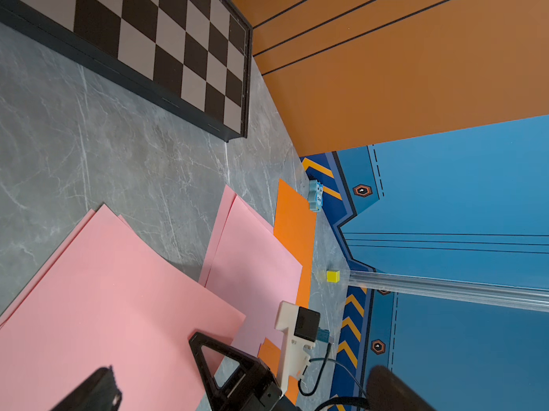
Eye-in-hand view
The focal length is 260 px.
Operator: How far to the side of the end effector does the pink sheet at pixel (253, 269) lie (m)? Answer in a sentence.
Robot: That's 0.017 metres to the right.
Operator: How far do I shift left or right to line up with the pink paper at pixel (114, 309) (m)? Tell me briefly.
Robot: 0.132 metres to the left, approximately.
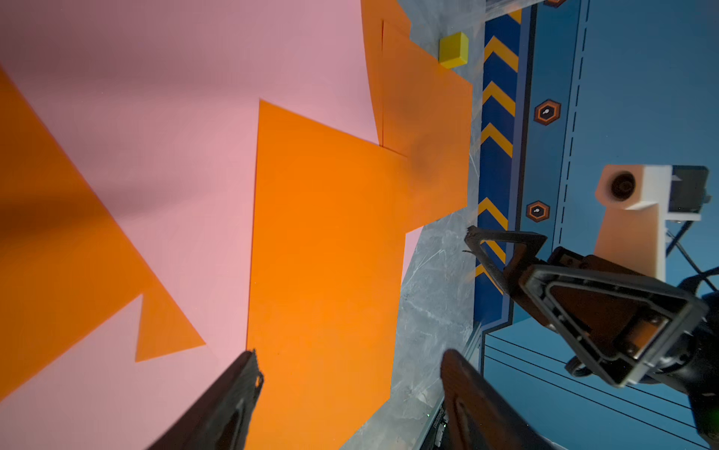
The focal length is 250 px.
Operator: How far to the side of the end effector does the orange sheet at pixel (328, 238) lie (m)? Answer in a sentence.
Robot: That's 0.021 metres to the left.
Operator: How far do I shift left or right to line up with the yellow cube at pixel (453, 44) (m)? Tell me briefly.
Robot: 0.135 metres to the right, approximately.
